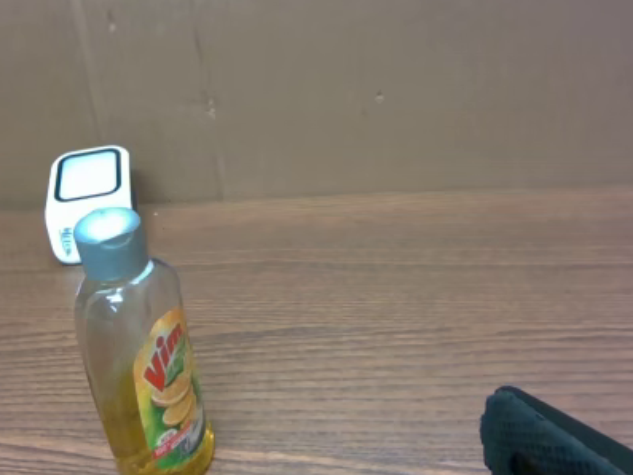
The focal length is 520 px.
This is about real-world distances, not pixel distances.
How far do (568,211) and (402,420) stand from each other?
0.337 m

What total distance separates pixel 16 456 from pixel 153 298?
0.171m

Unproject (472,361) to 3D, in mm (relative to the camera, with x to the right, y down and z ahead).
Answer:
(104, 83, 372)

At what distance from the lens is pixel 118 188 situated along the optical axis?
523 mm

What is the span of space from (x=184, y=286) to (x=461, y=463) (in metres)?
0.275

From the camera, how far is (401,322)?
1.352ft

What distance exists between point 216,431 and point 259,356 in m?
0.073

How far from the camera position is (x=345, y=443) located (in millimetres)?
313

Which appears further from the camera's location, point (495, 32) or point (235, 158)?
point (235, 158)

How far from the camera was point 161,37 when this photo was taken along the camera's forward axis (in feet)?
1.832

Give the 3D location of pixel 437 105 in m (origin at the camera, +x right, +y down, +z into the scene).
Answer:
(0.128, -0.142, 0.579)

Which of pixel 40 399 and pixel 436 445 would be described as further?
pixel 40 399

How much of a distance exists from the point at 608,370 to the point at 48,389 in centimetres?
38.0

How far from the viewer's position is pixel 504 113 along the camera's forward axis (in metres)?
0.580

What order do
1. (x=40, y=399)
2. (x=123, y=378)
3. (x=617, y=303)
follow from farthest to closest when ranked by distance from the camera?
(x=617, y=303), (x=40, y=399), (x=123, y=378)

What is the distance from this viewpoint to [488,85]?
1.858 feet

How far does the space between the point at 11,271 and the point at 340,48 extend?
1.397 ft

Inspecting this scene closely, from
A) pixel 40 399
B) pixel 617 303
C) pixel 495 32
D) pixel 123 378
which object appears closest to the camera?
pixel 123 378

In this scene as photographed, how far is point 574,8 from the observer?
528mm

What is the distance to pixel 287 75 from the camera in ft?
1.877

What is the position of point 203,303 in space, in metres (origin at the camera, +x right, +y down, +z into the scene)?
(-0.100, 0.058, 0.446)

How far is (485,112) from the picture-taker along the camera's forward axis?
0.581 meters

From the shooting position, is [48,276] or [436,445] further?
[48,276]
